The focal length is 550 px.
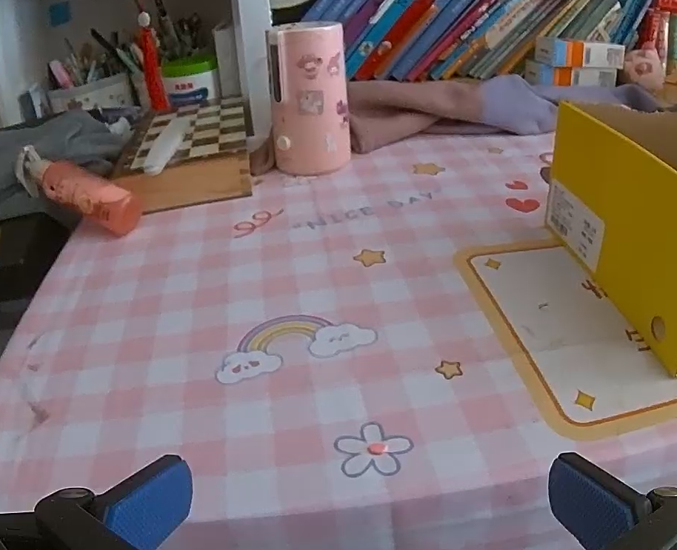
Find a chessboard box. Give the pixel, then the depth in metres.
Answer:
[192,155], 0.539 metres

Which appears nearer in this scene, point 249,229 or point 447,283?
point 447,283

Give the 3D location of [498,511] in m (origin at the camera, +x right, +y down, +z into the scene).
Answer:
(0.080, 0.118, 0.253)

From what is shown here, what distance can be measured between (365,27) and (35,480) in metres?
0.703

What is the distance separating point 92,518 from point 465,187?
50.8 centimetres

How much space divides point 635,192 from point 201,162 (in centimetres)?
38.7

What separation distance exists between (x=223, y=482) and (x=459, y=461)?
11.8 centimetres

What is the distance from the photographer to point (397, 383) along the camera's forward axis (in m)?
0.311

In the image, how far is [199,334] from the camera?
1.191 ft

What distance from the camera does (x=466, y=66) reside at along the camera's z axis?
2.606 ft

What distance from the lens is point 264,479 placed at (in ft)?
0.849

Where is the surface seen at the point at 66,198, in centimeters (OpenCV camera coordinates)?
(-26.3, -7.8, 48.8)

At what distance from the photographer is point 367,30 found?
0.746 meters

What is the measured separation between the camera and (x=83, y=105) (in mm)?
791

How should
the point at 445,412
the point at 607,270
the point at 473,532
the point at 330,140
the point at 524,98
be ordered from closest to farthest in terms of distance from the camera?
the point at 473,532, the point at 445,412, the point at 607,270, the point at 330,140, the point at 524,98

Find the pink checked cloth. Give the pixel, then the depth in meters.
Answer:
(192,318), 0.377 meters

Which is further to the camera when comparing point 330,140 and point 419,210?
point 330,140

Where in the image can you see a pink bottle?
(92, 196)

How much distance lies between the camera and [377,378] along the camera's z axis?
0.315 metres

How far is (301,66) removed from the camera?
0.523 m
